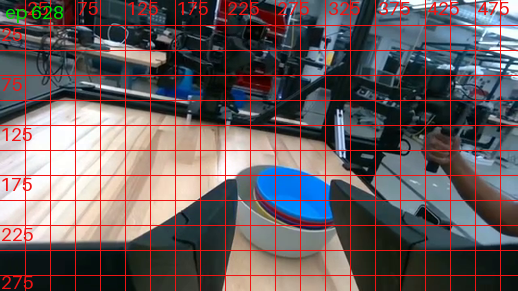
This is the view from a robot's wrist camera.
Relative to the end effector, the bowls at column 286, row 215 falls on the right.
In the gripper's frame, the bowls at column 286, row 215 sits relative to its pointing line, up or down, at 5.1 in down.
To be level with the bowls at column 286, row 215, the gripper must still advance 6.8 in.
